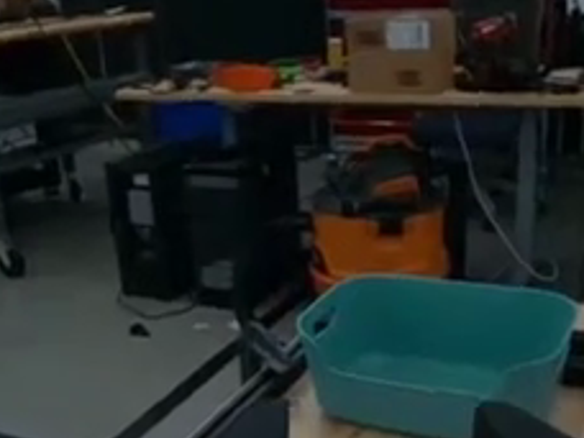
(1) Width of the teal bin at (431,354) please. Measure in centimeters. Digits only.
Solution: 19.8
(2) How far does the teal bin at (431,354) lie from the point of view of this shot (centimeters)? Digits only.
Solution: 74.3
